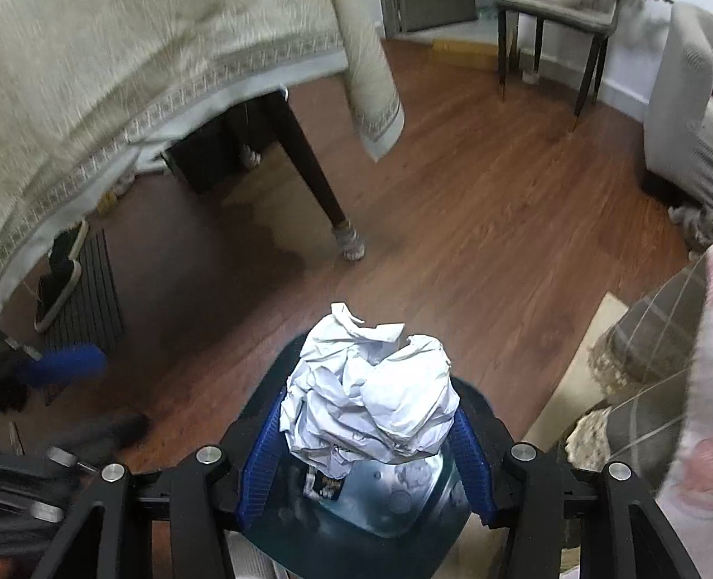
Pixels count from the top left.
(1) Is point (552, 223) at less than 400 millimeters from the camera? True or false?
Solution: False
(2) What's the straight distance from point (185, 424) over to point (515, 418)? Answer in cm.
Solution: roughly 62.0 centimeters
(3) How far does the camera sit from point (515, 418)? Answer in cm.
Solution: It's 50.8 centimeters away.
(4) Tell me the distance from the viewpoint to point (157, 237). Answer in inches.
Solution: 36.2 inches, roughly.
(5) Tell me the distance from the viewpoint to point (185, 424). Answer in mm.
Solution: Point (185, 424) sits about 586 millimeters away.
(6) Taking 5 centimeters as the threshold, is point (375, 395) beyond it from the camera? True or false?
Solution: True
